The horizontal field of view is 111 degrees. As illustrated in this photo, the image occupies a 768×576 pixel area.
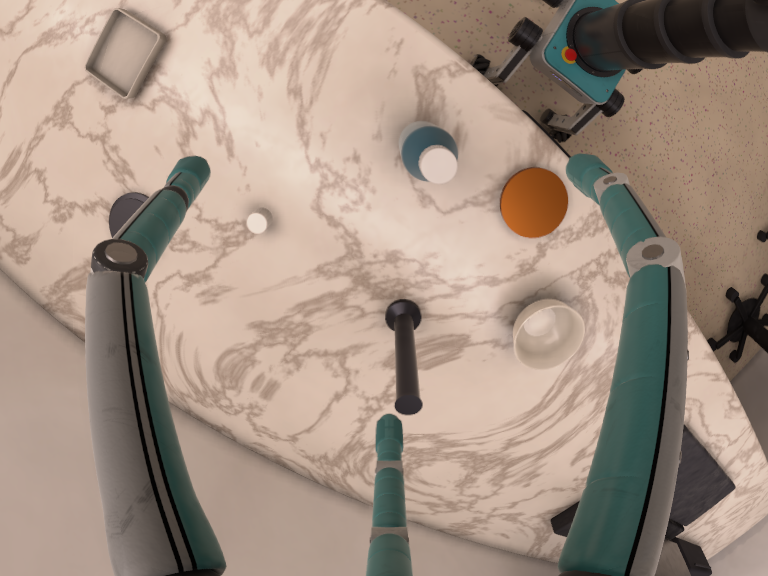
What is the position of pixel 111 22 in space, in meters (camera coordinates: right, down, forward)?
(-0.368, -0.359, 0.361)

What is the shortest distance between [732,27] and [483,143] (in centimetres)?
45.8

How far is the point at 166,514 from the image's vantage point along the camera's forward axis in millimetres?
42

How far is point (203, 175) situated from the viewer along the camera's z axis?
0.473 ft

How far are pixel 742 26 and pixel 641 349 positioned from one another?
65.3cm

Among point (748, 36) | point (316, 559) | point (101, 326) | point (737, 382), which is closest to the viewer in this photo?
point (101, 326)

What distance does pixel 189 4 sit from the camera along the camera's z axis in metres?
0.373

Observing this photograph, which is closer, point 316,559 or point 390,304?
point 390,304

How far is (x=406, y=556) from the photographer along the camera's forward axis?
0.373ft

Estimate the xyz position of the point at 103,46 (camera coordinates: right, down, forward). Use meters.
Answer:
(-0.391, -0.336, 0.383)

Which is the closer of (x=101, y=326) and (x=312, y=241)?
(x=101, y=326)

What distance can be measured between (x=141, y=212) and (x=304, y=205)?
1.350 feet

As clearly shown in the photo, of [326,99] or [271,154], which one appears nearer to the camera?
[326,99]

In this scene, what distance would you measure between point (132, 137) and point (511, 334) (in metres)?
0.631

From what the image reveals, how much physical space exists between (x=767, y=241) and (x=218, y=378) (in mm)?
2518

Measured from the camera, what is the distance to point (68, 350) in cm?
56.9

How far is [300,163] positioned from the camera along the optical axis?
475 millimetres

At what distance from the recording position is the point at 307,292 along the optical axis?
55.7 cm

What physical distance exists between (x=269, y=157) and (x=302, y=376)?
347 mm

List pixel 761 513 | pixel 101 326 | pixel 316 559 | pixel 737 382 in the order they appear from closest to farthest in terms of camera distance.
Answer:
pixel 101 326 < pixel 316 559 < pixel 761 513 < pixel 737 382

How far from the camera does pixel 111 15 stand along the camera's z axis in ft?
1.150

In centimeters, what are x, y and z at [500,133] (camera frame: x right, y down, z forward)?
(14.5, -19.2, 45.4)

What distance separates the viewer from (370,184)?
19.18 inches
